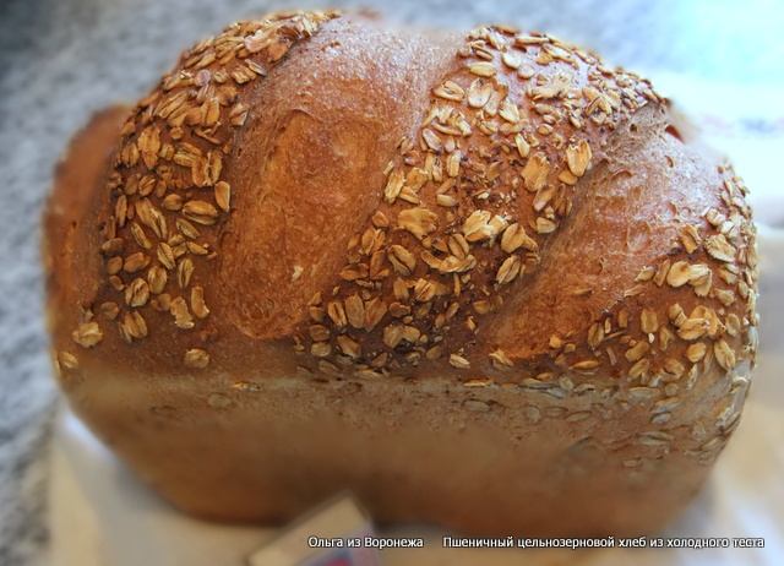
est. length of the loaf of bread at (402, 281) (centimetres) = 21.5
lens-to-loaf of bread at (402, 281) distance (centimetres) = 32.5
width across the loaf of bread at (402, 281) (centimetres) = 14.5
